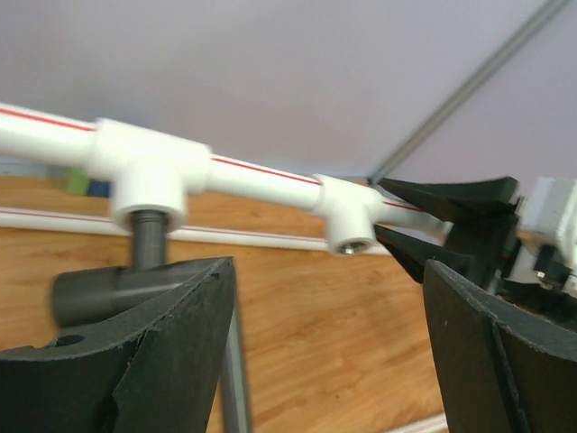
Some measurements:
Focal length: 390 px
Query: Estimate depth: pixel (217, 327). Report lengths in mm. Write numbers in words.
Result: one hundred twenty-six millimetres
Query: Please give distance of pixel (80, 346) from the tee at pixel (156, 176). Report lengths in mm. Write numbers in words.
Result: one hundred fifty-eight millimetres
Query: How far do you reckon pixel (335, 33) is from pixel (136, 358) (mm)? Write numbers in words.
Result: six hundred fifty-seven millimetres
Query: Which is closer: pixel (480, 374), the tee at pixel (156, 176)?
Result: pixel (480, 374)
